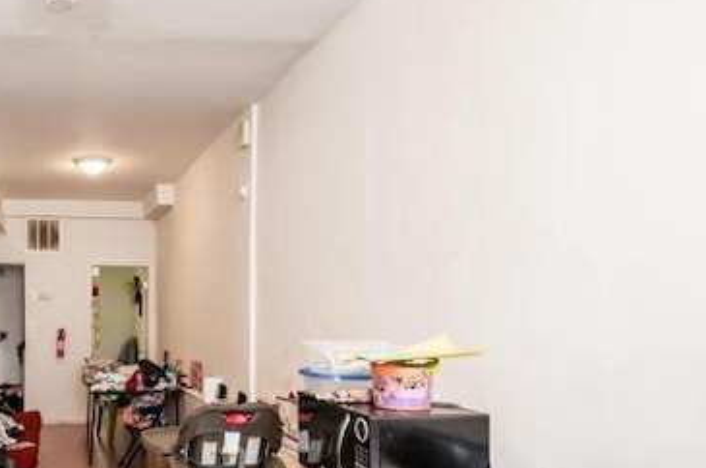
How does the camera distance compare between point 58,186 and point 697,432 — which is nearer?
point 697,432

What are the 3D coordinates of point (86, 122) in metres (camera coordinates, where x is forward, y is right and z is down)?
(5.60, -1.84, -0.76)

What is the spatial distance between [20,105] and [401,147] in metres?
3.13

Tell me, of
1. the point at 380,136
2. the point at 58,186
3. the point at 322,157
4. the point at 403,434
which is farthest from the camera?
the point at 58,186

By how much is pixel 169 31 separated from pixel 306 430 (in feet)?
6.87

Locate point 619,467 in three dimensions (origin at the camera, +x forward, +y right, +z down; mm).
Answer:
(1715, 579, 506)

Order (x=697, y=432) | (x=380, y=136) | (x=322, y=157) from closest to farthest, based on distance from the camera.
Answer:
(x=697, y=432) → (x=380, y=136) → (x=322, y=157)

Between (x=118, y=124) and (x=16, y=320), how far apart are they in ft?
19.1

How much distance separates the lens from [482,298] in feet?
7.66

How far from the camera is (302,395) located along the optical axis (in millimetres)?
2482

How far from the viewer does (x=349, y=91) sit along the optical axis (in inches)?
138

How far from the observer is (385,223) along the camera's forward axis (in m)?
3.06

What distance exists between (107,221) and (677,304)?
9.15m

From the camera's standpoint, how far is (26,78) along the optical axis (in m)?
4.47

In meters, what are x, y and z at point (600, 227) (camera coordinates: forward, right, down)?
(1.82, 0.56, -0.01)

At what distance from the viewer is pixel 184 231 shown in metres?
7.76

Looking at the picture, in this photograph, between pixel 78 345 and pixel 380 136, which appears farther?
pixel 78 345

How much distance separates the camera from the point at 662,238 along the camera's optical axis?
1.62 meters

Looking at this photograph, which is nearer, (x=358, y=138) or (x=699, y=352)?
(x=699, y=352)

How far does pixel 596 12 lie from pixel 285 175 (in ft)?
9.06

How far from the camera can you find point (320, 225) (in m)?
3.82

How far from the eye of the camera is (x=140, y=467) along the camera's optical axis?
6.80 meters

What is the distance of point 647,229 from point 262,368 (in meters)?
3.49
